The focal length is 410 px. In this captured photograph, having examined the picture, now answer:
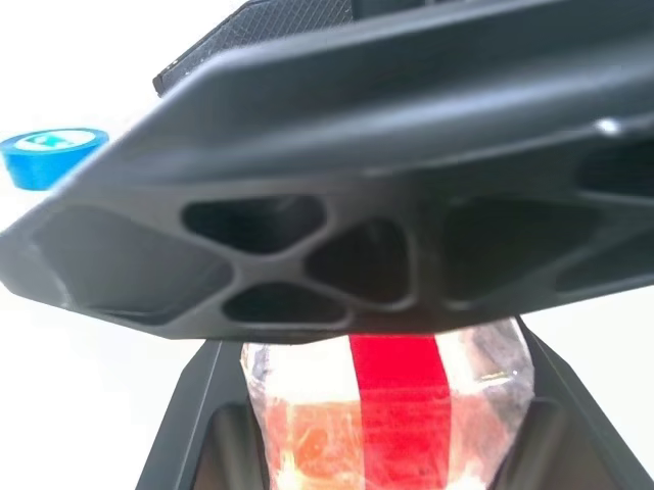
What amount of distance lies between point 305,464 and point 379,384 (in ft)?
0.06

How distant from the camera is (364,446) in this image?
0.06 meters

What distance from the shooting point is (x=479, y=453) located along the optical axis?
6.3 centimetres

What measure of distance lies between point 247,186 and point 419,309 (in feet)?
0.10

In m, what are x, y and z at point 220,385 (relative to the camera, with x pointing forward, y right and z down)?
(0.063, -0.017, 0.022)

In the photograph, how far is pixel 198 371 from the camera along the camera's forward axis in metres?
0.07

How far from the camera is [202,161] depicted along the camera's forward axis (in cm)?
5.3

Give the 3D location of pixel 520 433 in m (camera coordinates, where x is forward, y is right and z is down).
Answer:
(0.062, 0.030, 0.029)

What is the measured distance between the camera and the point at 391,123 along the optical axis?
0.05 m

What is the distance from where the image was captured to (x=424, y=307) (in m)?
0.06

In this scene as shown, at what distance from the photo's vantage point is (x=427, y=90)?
5.0cm

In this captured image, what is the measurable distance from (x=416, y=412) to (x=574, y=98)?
4.7cm

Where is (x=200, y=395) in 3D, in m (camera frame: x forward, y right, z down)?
(0.062, -0.020, 0.023)

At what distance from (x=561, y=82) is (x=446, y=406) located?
0.151 ft

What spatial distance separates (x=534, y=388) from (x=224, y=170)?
56 millimetres

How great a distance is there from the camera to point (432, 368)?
2.39 inches

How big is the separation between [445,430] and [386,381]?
1.2cm

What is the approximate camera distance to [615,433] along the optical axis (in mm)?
58
